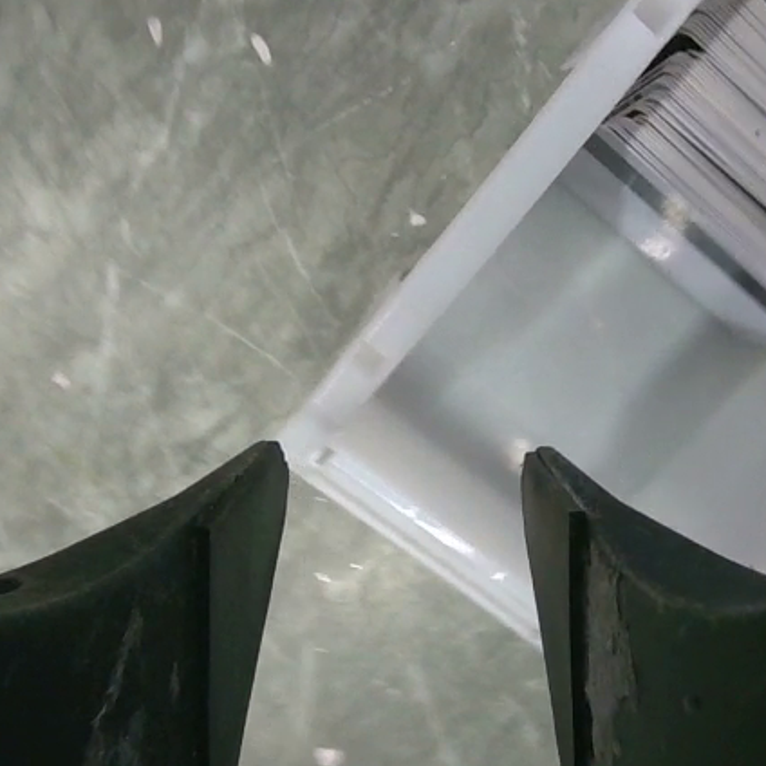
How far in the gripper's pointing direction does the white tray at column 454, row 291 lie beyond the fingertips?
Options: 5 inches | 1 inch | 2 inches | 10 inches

1 inch

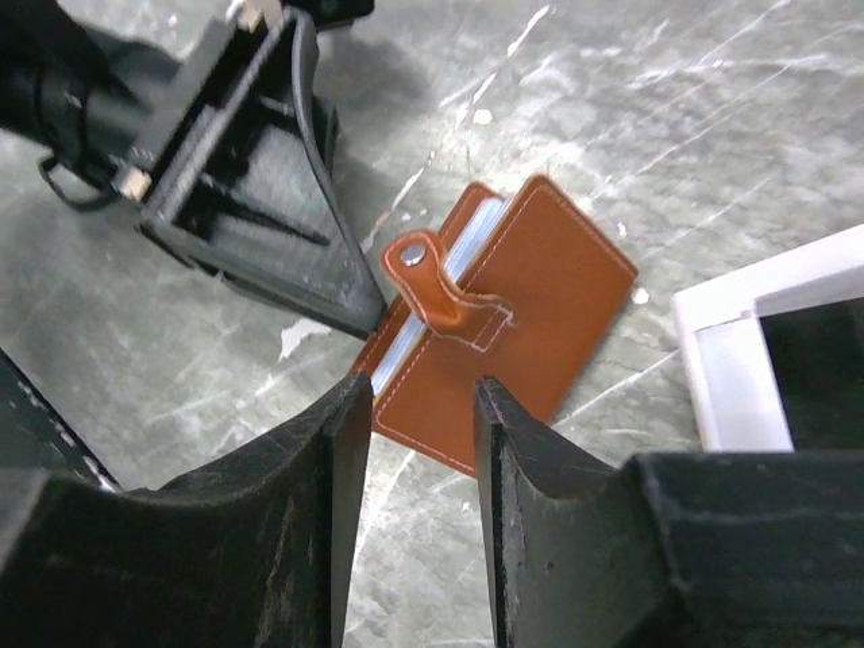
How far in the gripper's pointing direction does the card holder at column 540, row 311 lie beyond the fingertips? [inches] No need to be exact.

2 inches

